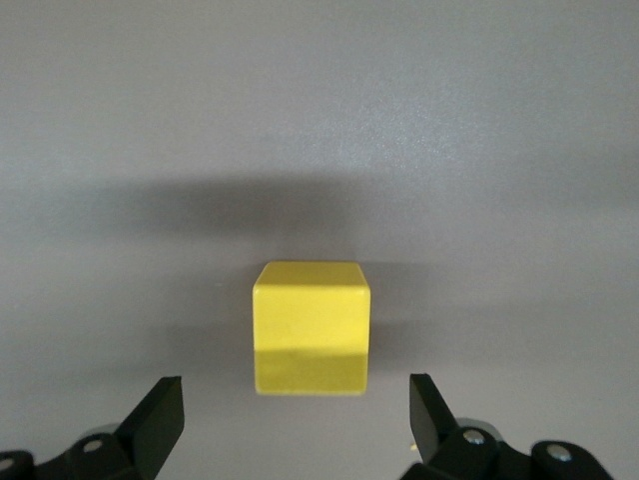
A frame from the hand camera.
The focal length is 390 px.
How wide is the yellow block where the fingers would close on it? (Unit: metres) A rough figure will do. 0.05m
